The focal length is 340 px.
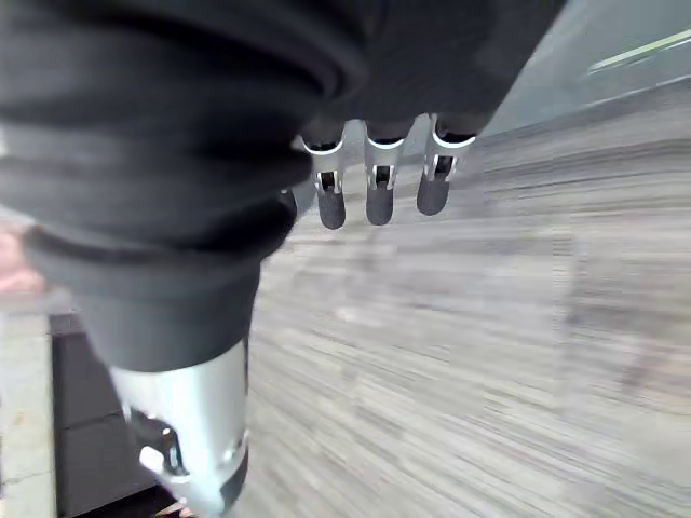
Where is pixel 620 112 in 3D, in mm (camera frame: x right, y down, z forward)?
(391, -219, 455)

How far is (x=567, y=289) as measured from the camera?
51.7cm

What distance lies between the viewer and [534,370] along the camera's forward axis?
0.56m

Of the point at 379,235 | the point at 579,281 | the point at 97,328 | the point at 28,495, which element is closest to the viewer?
the point at 97,328

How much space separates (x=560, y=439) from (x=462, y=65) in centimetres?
64.7

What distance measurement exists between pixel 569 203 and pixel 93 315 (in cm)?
61.0

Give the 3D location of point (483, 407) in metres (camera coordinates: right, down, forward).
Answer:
(0.286, 0.246, 0.636)

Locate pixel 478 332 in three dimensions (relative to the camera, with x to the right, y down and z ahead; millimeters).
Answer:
(278, 107, 636)

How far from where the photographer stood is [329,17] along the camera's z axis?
4.9 cm

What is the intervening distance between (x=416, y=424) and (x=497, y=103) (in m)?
0.78

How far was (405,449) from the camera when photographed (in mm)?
772

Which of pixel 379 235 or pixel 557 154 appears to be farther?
pixel 379 235

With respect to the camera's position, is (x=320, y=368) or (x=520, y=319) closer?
(x=520, y=319)

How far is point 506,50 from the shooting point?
7.0 centimetres

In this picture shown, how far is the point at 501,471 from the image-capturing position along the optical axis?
0.61 metres

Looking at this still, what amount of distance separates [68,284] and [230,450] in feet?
0.19

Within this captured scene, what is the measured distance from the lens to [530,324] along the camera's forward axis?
22.17 inches

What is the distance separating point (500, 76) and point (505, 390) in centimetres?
64.2

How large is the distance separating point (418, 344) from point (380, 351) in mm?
110

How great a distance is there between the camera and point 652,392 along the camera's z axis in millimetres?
442

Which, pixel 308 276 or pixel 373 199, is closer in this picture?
pixel 373 199

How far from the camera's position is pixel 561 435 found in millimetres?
535

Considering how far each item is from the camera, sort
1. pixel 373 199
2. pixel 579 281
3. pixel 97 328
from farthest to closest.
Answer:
pixel 579 281 → pixel 373 199 → pixel 97 328
